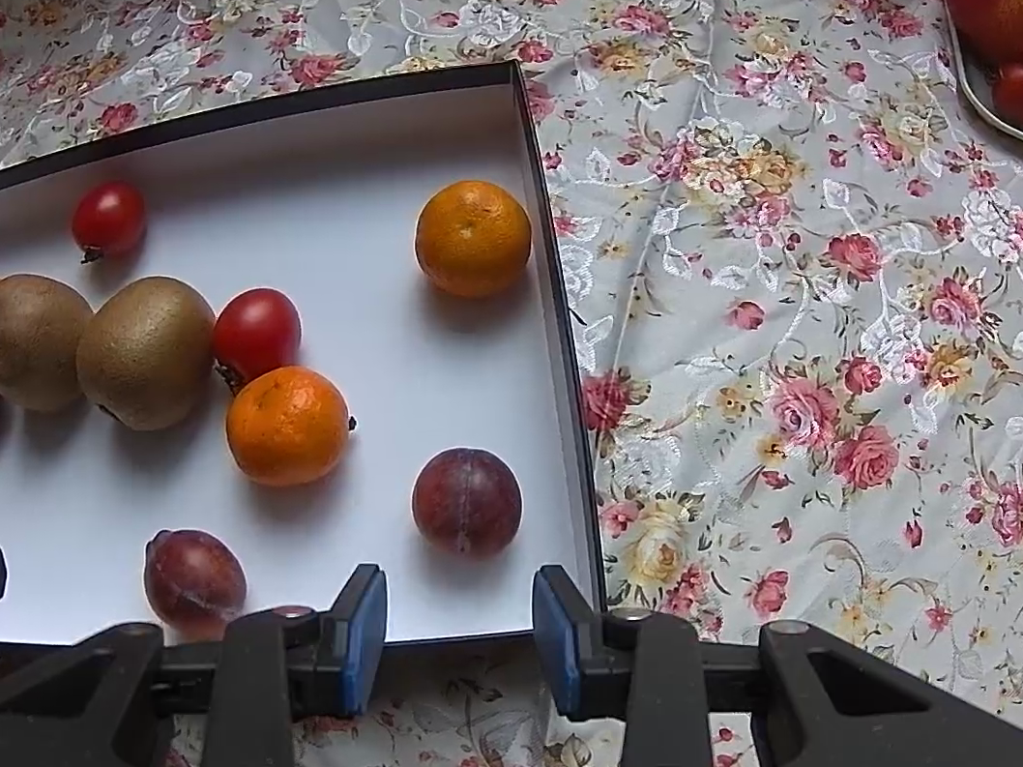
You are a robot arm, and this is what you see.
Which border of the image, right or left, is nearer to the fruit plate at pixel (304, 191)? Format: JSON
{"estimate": "left"}
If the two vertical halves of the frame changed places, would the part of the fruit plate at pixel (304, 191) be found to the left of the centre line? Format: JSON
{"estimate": "no"}
